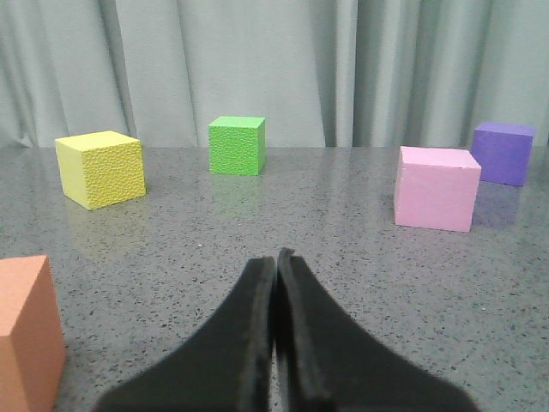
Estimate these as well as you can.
1. width of the yellow cube at column 100, row 167 in inches? Digits only.
3.3
